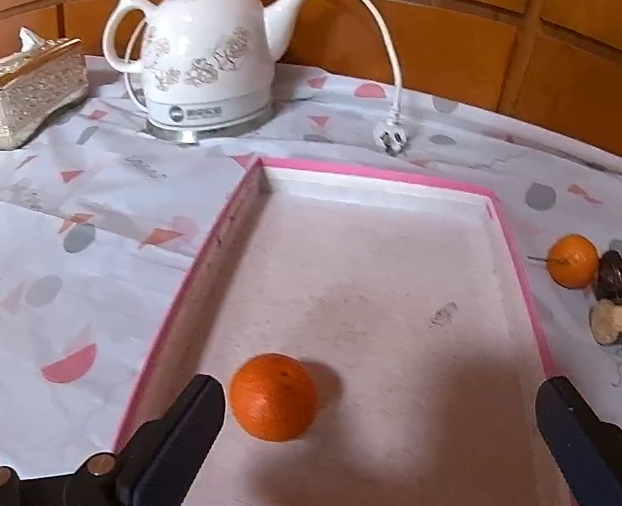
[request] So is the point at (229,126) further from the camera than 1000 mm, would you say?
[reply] no
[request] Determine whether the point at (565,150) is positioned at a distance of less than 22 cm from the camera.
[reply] no
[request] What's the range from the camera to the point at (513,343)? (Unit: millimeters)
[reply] about 212 mm
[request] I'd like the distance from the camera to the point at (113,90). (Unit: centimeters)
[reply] about 52 cm
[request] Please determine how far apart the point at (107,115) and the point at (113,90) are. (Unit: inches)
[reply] about 4 in
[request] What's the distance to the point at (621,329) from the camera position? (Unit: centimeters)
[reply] about 21 cm
